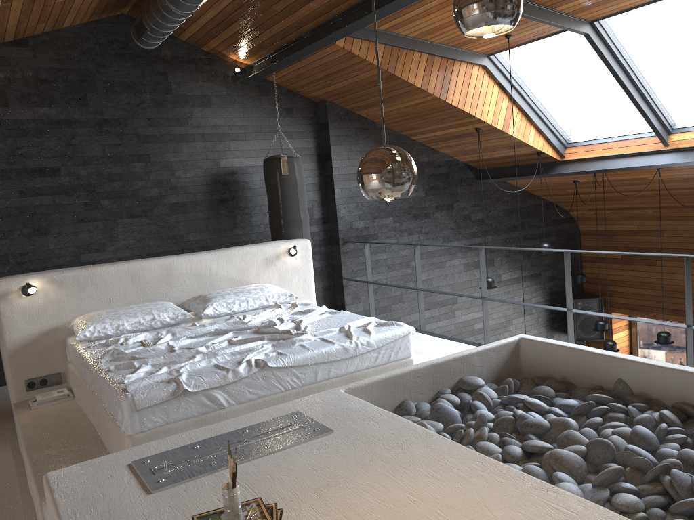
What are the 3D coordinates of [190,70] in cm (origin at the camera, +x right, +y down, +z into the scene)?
(-168, -203, 647)

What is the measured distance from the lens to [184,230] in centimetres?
650

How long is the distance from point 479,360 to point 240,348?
1.40m

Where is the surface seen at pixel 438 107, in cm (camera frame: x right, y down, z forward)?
(100, -167, 662)

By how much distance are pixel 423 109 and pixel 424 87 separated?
0.56 metres

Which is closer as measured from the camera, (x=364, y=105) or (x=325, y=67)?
(x=325, y=67)

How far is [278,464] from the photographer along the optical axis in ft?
6.97

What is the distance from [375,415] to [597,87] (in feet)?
17.3

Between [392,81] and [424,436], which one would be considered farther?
[392,81]

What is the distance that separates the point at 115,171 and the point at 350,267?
294cm

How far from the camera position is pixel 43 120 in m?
5.70

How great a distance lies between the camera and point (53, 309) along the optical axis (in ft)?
14.7

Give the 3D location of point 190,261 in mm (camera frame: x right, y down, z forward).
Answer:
(-1313, 25, 5030)

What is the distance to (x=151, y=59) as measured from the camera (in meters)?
6.23

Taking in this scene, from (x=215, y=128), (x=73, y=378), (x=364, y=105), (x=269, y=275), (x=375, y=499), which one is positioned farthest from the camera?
(x=364, y=105)

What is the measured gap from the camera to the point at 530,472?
7.34ft

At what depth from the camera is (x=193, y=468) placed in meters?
2.14

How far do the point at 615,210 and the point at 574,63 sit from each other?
3424 mm

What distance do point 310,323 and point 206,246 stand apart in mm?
2849

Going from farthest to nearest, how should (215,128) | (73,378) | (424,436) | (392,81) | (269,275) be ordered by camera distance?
(215,128)
(392,81)
(269,275)
(73,378)
(424,436)

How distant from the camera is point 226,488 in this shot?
1725 mm

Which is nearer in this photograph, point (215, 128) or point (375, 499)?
point (375, 499)

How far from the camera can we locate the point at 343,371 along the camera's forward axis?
3.56 meters
